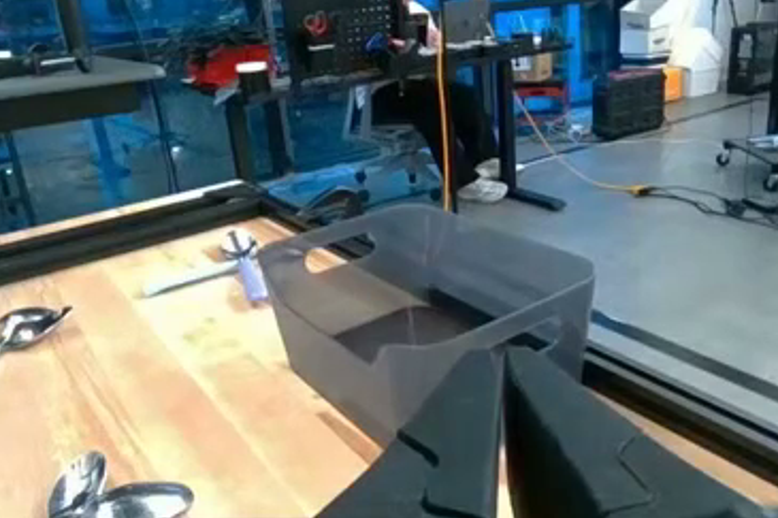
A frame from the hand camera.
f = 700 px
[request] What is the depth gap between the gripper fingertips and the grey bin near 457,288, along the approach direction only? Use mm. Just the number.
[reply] 369
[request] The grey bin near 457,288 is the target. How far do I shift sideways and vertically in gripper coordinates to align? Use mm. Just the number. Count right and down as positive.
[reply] (5, 143)
